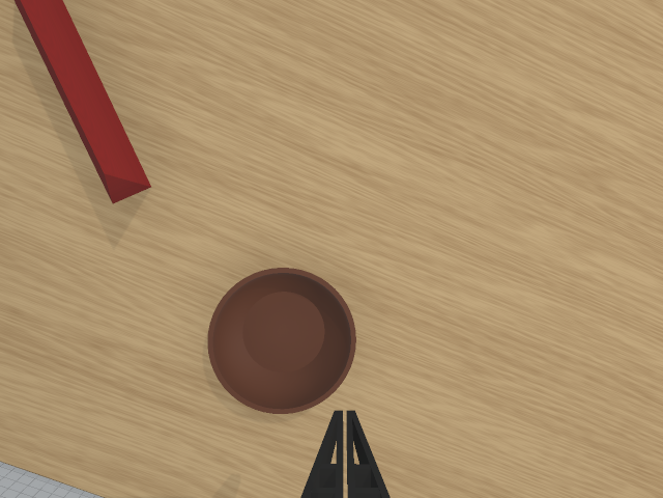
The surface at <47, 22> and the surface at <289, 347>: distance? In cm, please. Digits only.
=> 23
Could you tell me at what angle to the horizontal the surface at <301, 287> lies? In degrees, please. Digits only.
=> 46
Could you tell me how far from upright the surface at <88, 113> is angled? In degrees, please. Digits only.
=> 0
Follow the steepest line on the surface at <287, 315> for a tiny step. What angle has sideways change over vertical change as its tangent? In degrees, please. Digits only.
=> 90
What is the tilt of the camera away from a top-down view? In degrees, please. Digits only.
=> 5
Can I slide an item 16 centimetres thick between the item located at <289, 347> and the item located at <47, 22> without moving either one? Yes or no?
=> no
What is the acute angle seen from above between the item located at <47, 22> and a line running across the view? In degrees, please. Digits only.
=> 66
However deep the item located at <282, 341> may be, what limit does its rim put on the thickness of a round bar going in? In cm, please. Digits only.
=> 9
